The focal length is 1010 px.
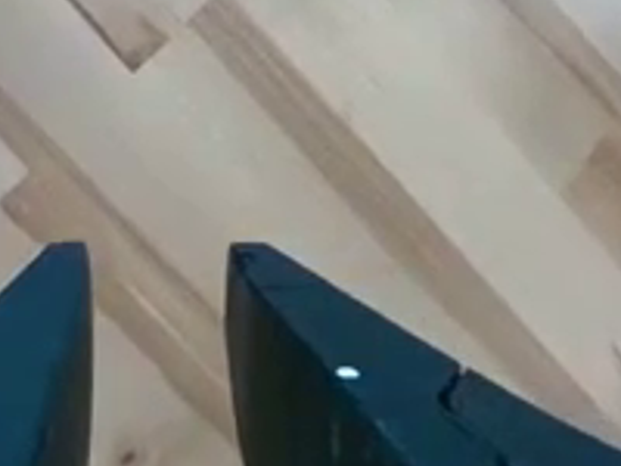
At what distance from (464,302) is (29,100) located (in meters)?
0.151

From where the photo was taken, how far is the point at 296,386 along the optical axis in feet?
0.285

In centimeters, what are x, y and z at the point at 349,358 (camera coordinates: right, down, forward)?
(0.2, 0.9, 8.1)

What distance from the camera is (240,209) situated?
0.301 m

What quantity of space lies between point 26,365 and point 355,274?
246mm

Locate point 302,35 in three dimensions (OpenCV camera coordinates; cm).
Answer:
(-0.3, -6.2, 32.1)

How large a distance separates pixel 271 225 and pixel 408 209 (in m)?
0.049

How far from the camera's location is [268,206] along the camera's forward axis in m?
0.306

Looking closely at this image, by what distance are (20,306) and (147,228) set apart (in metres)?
0.201

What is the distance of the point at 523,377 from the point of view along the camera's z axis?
1.129ft

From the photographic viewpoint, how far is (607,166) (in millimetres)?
377

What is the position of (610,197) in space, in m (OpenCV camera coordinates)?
(0.099, -0.014, 0.375)

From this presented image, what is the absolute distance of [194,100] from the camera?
0.977ft

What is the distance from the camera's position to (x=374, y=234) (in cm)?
32.4

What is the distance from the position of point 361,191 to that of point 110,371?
3.91 inches

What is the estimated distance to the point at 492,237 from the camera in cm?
34.7

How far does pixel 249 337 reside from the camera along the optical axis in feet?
0.321
